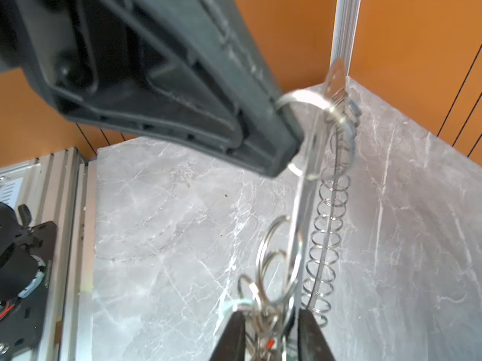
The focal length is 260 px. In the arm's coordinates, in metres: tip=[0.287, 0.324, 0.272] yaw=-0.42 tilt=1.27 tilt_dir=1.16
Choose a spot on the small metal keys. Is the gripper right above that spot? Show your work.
Small metal keys: at (266, 354)
Spot straight below the gripper: (267, 322)
Gap right in the image ≈ 0.000 m
Gap up in the image ≈ -0.011 m
Image right, in the arm's axes = (cos(yaw), sin(yaw)) = (cos(-0.42), sin(-0.42)) = (0.913, -0.408)
Image up, in the arm's axes = (-sin(yaw), cos(yaw)) = (0.408, 0.913)
Move = gap right × image right + gap up × image up = 0.000 × (0.913, -0.408) + (-0.011) × (0.408, 0.913) = (-0.004, -0.010) m
Goal = tip + move = (0.287, 0.324) + (-0.004, -0.010) = (0.283, 0.314) m
Distance to move = √((-0.004)² + (-0.010)²) = 0.011 m
Lined up (within 0.02 m)? 0.011 < 0.02, so yes
